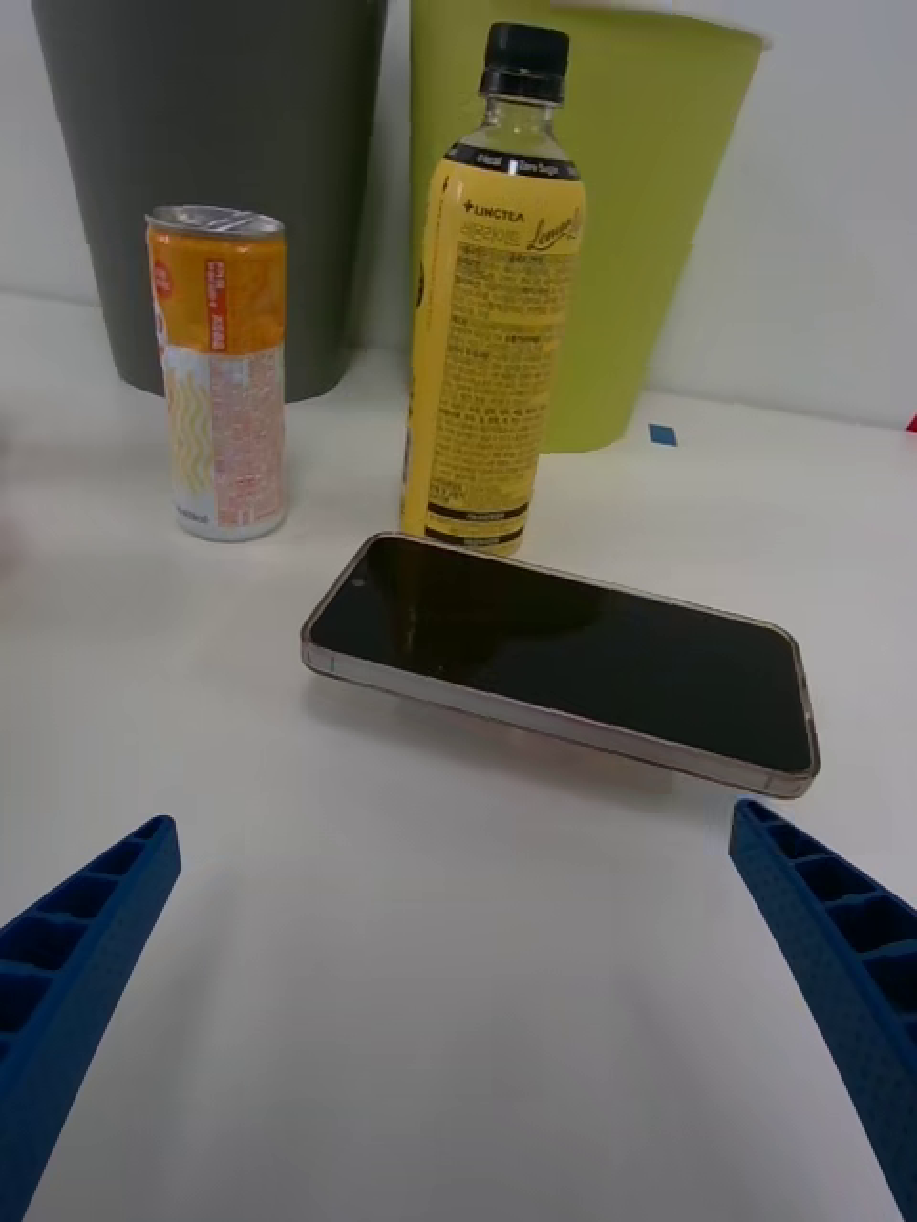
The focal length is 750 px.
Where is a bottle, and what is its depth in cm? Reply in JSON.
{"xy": [495, 325], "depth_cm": 29.2}
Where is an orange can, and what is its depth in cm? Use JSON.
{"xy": [216, 373], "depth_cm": 30.0}
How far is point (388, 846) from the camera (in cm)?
22.2
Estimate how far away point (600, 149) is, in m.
0.375
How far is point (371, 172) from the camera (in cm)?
53.4
